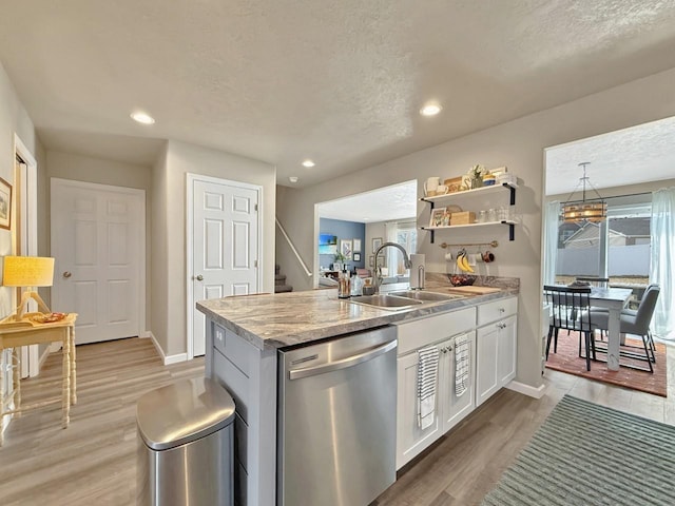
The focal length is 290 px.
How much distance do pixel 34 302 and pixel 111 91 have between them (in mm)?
2220

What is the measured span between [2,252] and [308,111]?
2.43 metres

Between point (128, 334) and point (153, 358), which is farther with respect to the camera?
point (128, 334)

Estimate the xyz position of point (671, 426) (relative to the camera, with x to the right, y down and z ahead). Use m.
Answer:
(2.37, 1.23, 2.05)

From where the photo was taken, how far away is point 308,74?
1.96 metres

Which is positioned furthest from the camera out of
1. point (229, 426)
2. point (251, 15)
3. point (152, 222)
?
point (152, 222)

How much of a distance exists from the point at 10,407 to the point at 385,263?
29.2 ft

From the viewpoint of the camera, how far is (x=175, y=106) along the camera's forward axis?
2.41 metres

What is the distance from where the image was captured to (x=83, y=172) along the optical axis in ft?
12.3

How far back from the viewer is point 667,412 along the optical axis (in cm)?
222

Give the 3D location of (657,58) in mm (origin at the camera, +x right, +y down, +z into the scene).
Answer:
(1995, -1213, 1799)

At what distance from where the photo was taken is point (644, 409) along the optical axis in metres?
2.26

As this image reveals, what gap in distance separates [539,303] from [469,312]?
3.13 feet

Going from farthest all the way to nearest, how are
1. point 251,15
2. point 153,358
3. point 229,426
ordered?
1. point 153,358
2. point 251,15
3. point 229,426

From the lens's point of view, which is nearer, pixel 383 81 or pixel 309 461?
pixel 309 461

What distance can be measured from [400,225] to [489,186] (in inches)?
288

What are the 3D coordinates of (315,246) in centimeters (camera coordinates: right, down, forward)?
(-39, -12, 522)

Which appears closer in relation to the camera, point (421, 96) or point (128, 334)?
point (421, 96)

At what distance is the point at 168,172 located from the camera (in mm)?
3123

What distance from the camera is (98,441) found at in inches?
72.7

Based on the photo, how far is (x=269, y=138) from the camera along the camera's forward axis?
10.1 feet

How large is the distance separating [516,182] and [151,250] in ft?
15.0

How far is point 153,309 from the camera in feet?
13.2
